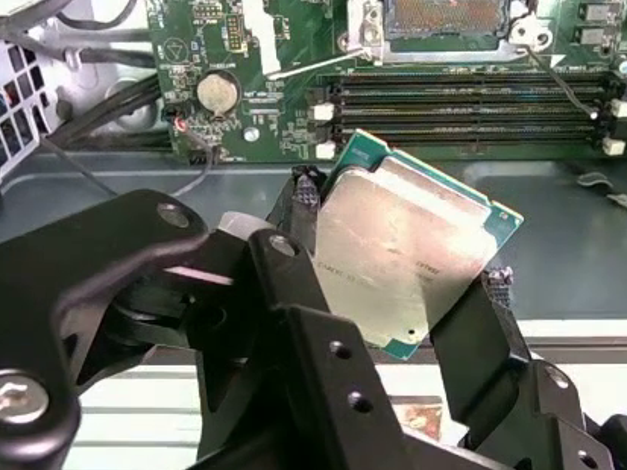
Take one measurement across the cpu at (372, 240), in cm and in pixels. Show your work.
Physical size ≈ 4.3 cm
Opposite edges: (318, 211), (465, 289)
Apparent size = √((465 - 318)² + (289 - 211)²) = 166 px
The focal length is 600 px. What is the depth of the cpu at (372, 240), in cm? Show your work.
Depth = focal length · physical size / apparent size = 600 · 4.3 / 166 = 15.5 cm
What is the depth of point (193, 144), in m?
0.323
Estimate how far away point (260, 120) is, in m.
0.315
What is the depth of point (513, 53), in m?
0.291
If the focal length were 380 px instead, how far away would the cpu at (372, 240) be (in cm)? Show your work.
Depth = focal length · physical size / apparent size = 380 · 4.3 / 166 = 9.8 cm
